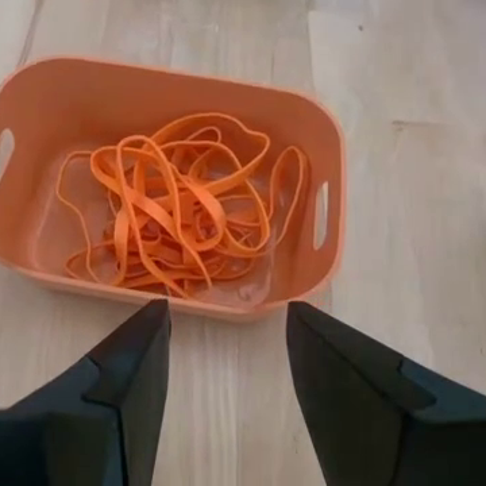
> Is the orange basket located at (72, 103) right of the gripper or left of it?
left
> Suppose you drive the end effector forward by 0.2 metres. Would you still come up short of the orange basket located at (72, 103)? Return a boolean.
false
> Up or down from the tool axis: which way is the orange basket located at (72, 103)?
up
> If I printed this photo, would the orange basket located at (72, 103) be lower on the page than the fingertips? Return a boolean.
false
